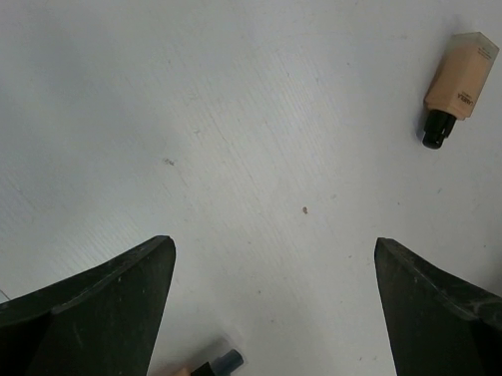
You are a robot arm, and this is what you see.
Input: How far should you strafe to line up with the foundation bottle near [457, 85]?
(a) left by 5.8 inches
(b) right by 5.8 inches
Output: (b)
Input: How far across, left or right, is the dark cap near [439, 123] from the jaws?
(a) left by 5.4 inches
(b) right by 5.4 inches
Output: (b)
Input: Range to the foundation bottle near [457, 85]?
(a) 2.8 inches
(b) 1.3 inches
(c) 6.0 inches
(d) 13.0 inches
Output: (d)
Input: Tell me the along-axis distance from the gripper's tips to the dark cap near [439, 123].
(a) 7.5 inches
(b) 1.8 inches
(c) 2.9 inches
(d) 4.7 inches
Output: (a)
